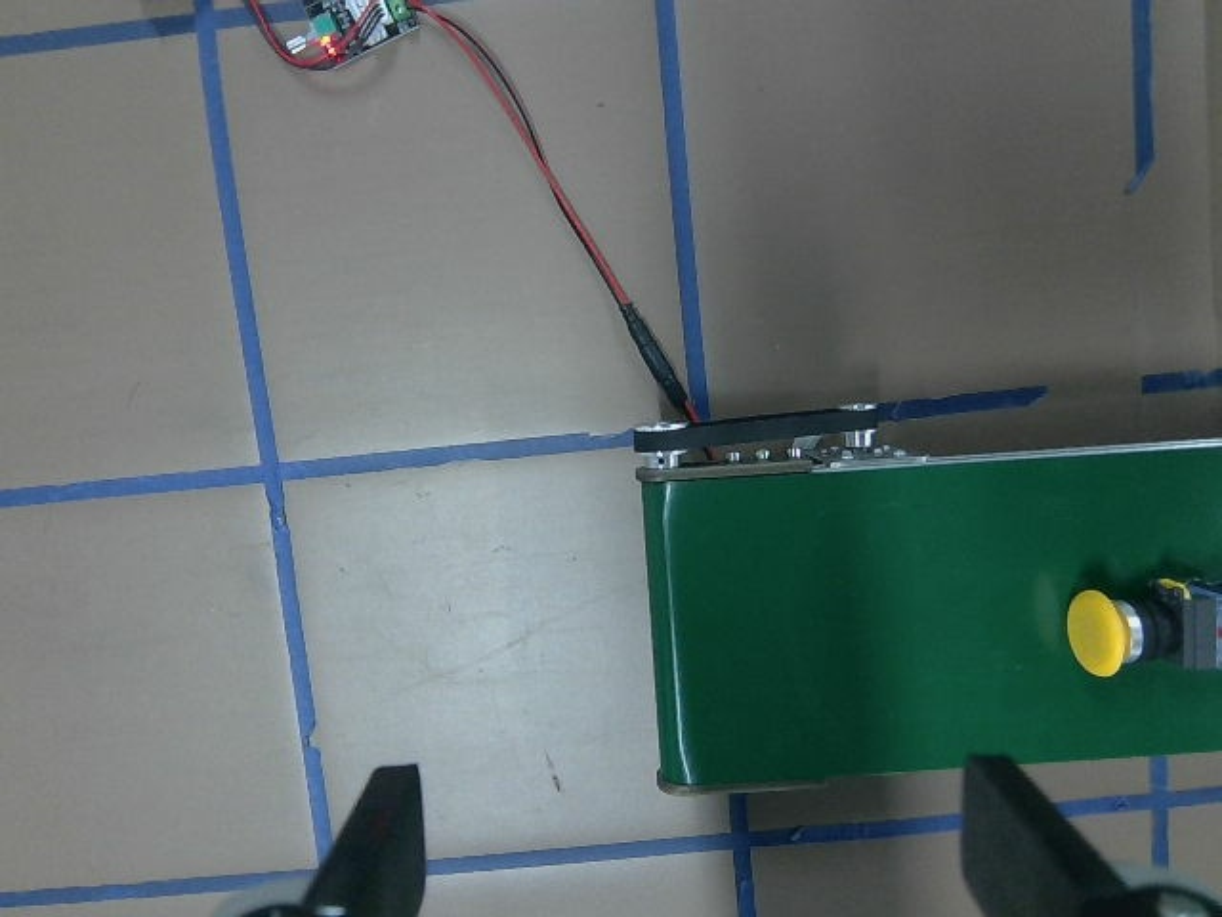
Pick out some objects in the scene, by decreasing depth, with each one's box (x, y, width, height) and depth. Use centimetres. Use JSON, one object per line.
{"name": "green metal box", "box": [640, 441, 582, 350], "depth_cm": 42.4}
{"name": "yellow push button", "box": [1067, 590, 77, 88], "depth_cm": 40.1}

